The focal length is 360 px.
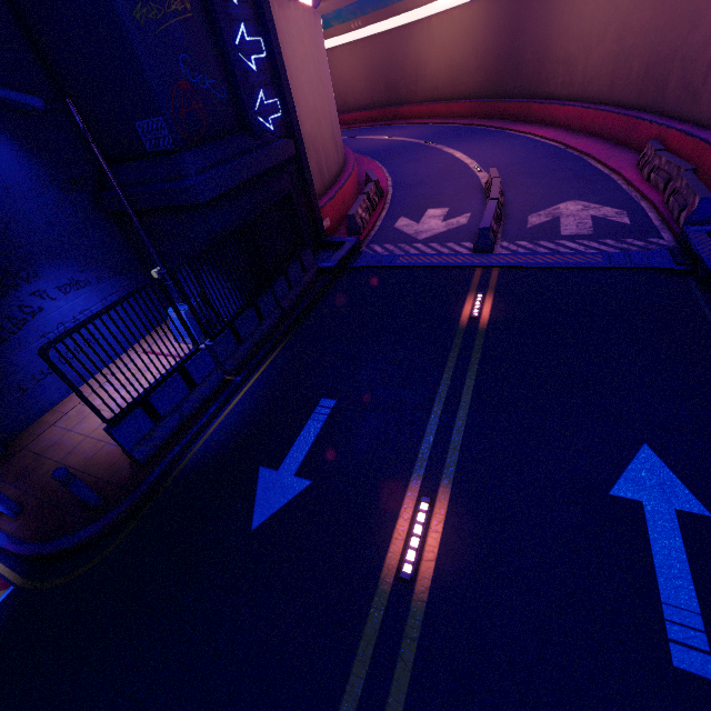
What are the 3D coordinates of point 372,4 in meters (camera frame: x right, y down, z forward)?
(1.67, -33.95, 34.44)

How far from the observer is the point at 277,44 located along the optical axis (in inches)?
413

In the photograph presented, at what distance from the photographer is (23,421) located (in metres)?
8.58

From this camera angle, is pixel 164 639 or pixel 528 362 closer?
pixel 164 639

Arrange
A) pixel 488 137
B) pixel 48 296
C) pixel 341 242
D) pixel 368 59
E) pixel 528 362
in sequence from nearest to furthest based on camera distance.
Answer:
1. pixel 528 362
2. pixel 48 296
3. pixel 341 242
4. pixel 488 137
5. pixel 368 59

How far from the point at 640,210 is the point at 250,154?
41.4 feet

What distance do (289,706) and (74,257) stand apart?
34.6ft

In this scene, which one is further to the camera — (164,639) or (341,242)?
(341,242)

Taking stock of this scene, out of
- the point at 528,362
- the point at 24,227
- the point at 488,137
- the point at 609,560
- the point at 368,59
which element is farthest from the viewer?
the point at 368,59

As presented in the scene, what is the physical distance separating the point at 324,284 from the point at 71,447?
7858 millimetres

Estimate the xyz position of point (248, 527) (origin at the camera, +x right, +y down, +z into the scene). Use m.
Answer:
(-1.75, 2.80, 5.81)

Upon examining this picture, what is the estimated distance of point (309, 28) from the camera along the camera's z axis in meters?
14.4

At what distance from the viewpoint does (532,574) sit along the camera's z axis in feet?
15.0

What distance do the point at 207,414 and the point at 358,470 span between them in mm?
3722

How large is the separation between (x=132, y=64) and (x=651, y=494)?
40.1 ft

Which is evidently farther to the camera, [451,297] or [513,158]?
[513,158]

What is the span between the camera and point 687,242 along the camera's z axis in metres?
9.20

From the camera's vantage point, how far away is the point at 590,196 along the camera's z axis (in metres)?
13.6

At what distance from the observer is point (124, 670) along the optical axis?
4602 millimetres

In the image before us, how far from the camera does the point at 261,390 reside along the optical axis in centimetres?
840

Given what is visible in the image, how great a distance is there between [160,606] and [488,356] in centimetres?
731

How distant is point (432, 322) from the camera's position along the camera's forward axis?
920cm

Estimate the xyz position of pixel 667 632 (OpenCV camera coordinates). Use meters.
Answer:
(3.44, 3.06, 3.93)
